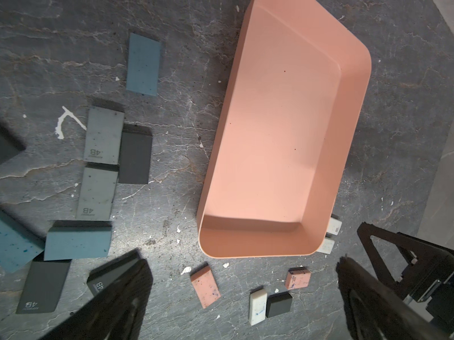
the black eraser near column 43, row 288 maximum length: 4 centimetres
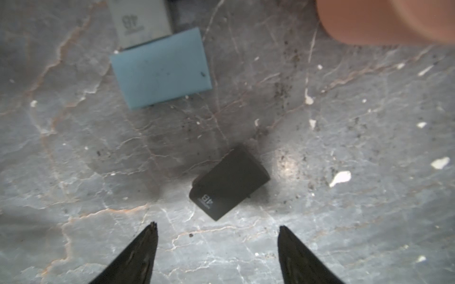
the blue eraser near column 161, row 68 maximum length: 5 centimetres
